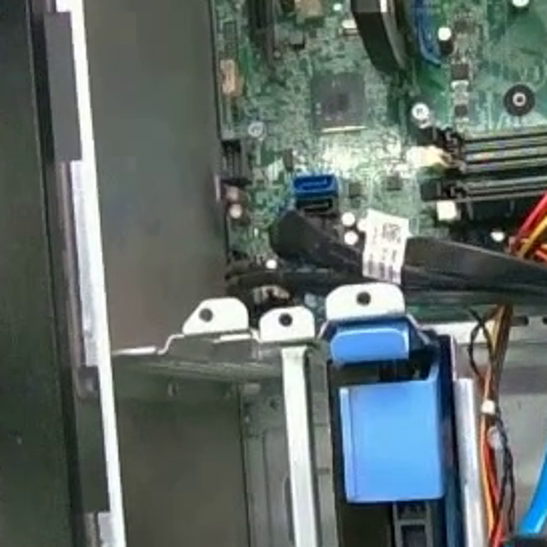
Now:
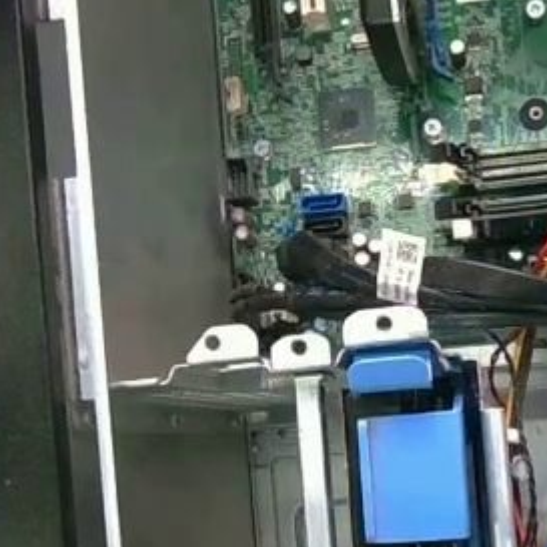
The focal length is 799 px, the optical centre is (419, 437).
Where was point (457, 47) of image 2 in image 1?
[445, 33]
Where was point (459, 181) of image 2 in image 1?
[444, 164]
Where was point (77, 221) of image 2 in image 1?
[82, 201]
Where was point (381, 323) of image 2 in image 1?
[361, 298]
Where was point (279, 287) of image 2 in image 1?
[271, 264]
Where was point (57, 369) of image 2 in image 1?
[63, 338]
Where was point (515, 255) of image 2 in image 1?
[497, 236]
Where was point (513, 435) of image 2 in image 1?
[489, 407]
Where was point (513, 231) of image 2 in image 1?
[496, 213]
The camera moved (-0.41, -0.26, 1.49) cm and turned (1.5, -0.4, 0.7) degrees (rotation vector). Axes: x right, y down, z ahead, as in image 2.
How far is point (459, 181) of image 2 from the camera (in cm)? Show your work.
Match in image 1: (444, 164)
Lens distortion: small
Corrected for the turn = (444, 164) rotated by (-1.5, 0.4, -0.7) degrees = (446, 187)
Disparity in x = 446 − 459 = -13 px
Pixels from centre = 446 − 419 = 27 px
Depth = (focal length × move right − pixels from centre × move ahead) / disparity = (799 × (-0.41) − 27 × 1.49) / (-13) = (-327.59 − 40.23) / (-13) = -367.82 / (-13) = 28.3 cm
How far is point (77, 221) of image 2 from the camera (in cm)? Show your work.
Match in image 1: (82, 201)
Lens distortion: small
Corrected for the turn = (82, 201) rotated by (-1.5, 0.4, -0.7) degrees = (88, 228)
Disparity in x = 88 − 77 = 11 px
Pixels from centre = 88 − 419 = -331 px
Depth = (focal length × move right − pixels from centre × move ahead) / disparity = (799 × (-0.41) − (-331) × 1.49) / 11 = (-327.59 − (-493.19)) / 11 = 165.6 / 11 = 15.1 cm
